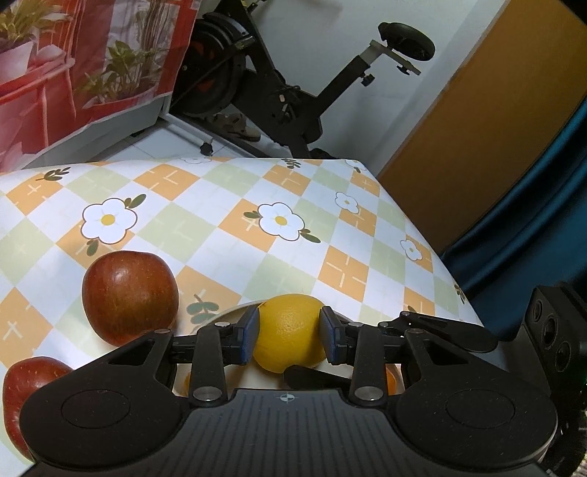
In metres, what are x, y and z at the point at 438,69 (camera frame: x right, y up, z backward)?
(0.647, 0.766, -0.865)

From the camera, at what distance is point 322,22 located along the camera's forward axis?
0.895 m

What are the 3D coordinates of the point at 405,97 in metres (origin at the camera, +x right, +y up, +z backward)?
(0.523, 0.670, -1.006)

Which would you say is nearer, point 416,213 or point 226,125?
point 416,213

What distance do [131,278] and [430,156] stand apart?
2.354 ft

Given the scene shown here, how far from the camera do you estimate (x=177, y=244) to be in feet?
0.755

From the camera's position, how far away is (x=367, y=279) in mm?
297

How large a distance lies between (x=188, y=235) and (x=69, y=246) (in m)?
0.112

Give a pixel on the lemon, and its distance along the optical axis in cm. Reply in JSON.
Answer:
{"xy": [286, 343], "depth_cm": 15.8}

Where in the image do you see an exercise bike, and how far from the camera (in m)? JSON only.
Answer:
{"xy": [299, 113], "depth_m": 0.962}

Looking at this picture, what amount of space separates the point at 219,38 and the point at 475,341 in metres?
1.176

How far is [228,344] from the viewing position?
10.6cm

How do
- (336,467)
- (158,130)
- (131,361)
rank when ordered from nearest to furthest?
(336,467), (131,361), (158,130)

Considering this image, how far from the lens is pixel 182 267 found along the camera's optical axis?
219mm

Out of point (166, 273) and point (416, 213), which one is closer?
point (166, 273)

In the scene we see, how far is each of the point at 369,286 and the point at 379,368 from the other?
23.0cm

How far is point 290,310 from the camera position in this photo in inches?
6.56

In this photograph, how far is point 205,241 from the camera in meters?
0.244

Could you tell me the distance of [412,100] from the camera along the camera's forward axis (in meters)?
1.006
